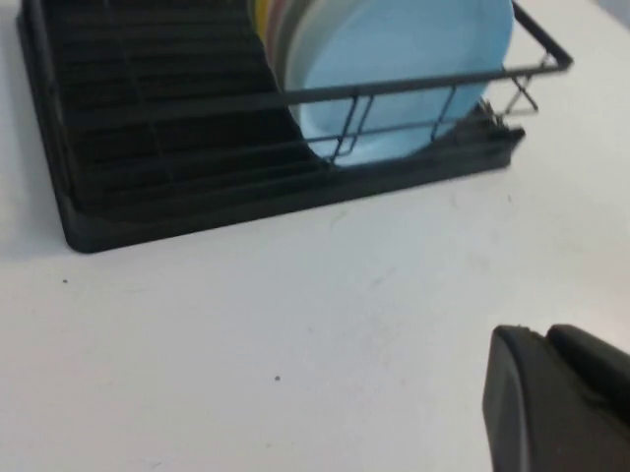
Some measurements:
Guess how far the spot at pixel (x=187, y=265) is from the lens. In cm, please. 38.7 cm.
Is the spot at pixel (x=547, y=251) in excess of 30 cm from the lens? Yes.
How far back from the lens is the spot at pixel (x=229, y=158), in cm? 43.2 cm.
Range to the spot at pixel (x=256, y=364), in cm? 35.5 cm.
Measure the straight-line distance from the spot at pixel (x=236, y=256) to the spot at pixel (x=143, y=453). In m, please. 0.137 m.
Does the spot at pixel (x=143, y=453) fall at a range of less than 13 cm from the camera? No.
